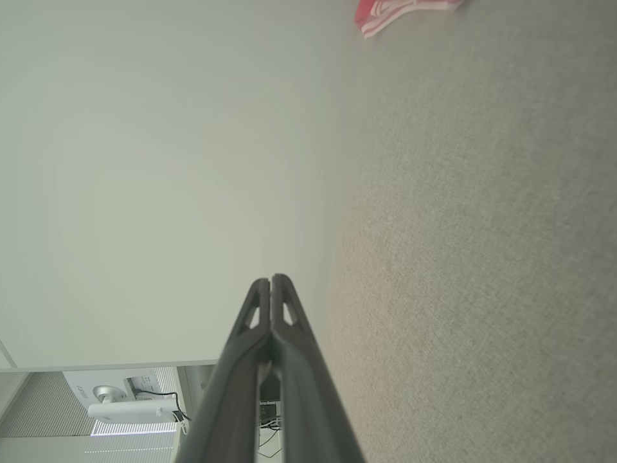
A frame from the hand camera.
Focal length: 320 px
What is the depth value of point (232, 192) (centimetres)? 65.5 cm
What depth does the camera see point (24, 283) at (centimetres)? 67.3 cm
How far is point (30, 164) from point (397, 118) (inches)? 27.3 in
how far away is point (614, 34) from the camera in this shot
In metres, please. 0.114 m
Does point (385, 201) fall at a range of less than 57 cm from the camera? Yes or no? yes
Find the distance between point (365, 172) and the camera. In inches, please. 13.8 in
